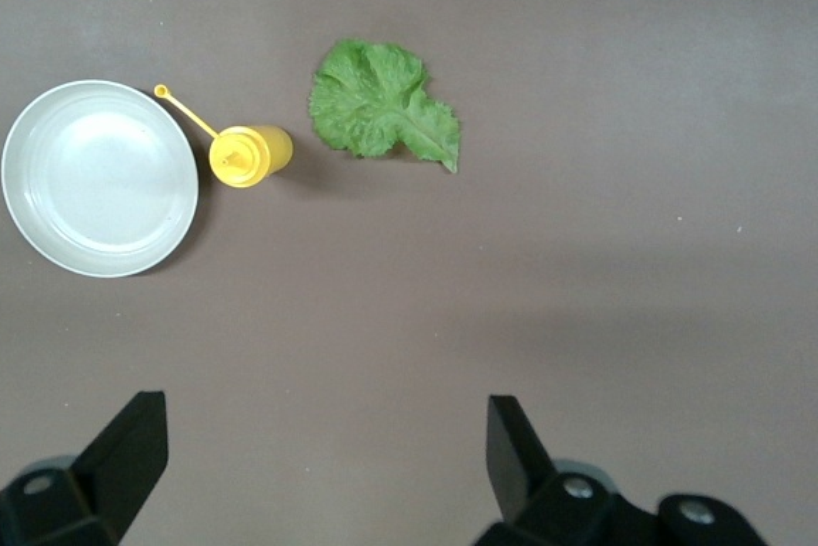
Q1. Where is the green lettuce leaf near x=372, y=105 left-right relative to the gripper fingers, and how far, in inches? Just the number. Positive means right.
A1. 0.7

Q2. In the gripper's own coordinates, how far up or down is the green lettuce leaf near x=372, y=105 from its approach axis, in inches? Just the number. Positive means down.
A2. -4.6

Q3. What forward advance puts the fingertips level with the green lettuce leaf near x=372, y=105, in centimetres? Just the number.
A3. 39.9

